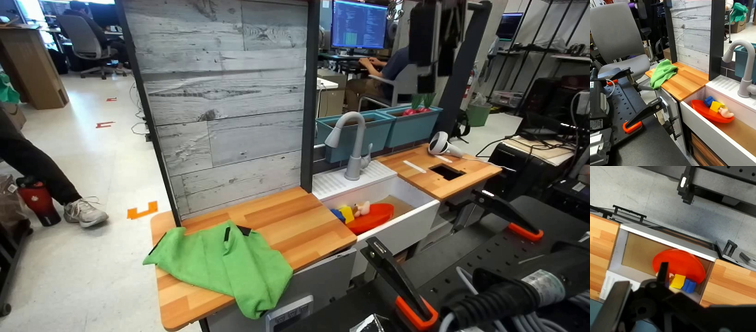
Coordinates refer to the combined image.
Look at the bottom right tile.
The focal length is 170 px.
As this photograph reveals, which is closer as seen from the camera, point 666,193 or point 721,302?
point 721,302

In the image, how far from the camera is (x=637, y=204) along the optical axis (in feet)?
4.020

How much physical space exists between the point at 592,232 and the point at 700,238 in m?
0.714

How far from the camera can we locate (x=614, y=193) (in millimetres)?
1257

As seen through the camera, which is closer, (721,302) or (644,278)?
(721,302)

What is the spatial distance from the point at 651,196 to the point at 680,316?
46.92 inches

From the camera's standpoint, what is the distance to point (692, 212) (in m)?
1.141

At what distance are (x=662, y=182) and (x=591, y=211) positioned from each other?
606 mm

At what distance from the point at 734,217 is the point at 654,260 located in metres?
0.711

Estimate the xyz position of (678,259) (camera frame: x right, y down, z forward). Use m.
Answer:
(0.019, 0.035, 0.587)

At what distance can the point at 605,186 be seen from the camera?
1.265 metres

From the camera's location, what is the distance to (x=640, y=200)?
121.7cm

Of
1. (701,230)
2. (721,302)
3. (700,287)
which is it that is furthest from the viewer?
(701,230)

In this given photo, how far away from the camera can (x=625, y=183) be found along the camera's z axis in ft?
4.031

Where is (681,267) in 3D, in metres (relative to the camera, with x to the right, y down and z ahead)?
(0.030, 0.068, 0.606)

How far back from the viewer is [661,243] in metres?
0.640

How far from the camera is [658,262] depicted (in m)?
0.608
